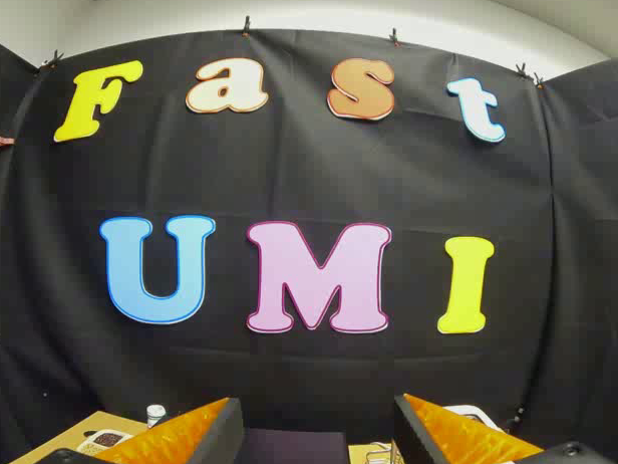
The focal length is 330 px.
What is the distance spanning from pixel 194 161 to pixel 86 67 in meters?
0.715

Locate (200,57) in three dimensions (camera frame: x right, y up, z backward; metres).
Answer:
(-0.353, 0.655, -0.885)

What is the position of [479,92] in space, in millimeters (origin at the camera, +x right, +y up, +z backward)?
(577, 574, -942)

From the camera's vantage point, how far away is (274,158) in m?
0.858

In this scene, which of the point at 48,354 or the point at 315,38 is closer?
the point at 48,354

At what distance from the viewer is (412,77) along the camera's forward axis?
3.053 ft

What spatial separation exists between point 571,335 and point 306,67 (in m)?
1.294

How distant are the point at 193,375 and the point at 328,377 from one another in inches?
14.51

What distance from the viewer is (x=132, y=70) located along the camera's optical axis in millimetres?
865

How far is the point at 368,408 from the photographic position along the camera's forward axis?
2.561ft

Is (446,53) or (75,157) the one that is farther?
(446,53)

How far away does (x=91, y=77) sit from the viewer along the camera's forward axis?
0.851m

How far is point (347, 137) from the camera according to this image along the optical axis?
879 millimetres

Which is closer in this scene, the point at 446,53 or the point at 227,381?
the point at 227,381

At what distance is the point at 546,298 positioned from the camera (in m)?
0.871

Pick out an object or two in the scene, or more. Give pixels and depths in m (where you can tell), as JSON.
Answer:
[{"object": "patterned card", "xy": [105, 440], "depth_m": 0.559}, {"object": "small white bottle", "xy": [156, 413]}]

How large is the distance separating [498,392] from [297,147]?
1061mm

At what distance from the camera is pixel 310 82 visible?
2.940 ft
